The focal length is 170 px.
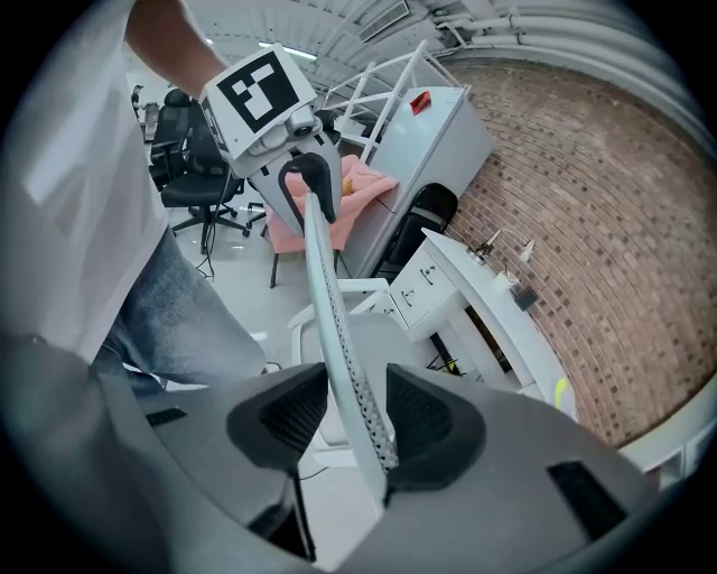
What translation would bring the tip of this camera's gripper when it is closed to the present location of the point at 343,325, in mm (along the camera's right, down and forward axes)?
(-3, -25, 2)

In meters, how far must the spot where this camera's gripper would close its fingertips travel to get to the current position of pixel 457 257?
0.863

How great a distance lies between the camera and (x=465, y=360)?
1050 mm

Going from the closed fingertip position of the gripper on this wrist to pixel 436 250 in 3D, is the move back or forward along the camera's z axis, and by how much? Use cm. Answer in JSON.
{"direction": "forward", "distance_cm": 70.3}

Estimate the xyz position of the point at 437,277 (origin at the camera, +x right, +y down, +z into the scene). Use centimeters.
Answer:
(39.6, -2.4, 81.1)

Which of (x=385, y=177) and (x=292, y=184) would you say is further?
(x=292, y=184)

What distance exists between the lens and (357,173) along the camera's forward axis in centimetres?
109.6

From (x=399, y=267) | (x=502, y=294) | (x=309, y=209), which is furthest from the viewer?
(x=399, y=267)

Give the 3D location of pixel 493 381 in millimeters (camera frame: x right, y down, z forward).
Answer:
(852, 631, 815)

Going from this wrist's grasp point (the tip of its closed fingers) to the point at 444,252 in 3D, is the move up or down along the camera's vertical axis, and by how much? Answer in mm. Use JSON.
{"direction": "up", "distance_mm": 190}

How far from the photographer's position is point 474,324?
1047 millimetres

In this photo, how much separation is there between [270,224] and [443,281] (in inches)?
38.51

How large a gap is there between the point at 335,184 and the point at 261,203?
6.087 feet

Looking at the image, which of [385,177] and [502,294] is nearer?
[502,294]

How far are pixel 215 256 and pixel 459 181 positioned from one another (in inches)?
72.50

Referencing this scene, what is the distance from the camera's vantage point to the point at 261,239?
1.338m

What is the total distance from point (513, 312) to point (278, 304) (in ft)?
4.345

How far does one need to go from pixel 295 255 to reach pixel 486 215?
1.535 meters

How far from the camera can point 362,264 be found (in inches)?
51.11

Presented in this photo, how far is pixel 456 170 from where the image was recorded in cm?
91.3

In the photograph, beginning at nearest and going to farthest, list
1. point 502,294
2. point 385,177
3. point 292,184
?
1. point 502,294
2. point 385,177
3. point 292,184

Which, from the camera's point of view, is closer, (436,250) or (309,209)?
(309,209)

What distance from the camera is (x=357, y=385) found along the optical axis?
0.298ft

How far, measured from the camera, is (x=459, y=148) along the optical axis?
30.95 inches

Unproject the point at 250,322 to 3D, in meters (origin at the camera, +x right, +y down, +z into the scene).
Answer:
(-0.621, 0.230, 0.861)

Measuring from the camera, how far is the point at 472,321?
1.046 metres

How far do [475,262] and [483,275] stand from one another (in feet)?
0.392
